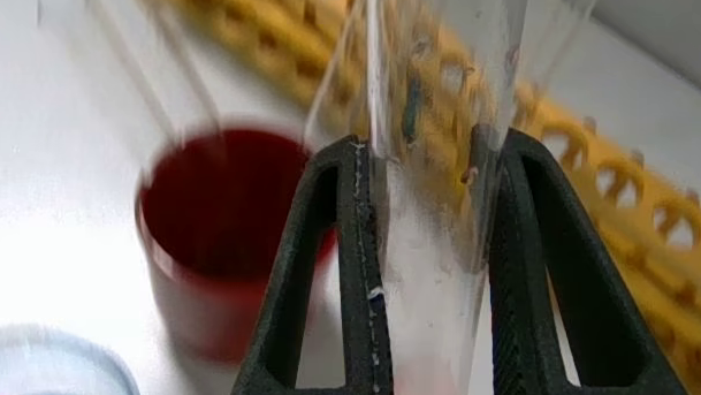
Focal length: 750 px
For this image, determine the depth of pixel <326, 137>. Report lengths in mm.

430 mm

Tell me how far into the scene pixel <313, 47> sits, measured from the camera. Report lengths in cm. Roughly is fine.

44 cm

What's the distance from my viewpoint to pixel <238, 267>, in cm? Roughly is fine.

36 cm

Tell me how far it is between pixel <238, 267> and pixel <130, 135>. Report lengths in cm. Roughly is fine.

11 cm

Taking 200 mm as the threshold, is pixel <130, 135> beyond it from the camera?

yep

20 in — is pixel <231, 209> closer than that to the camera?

yep

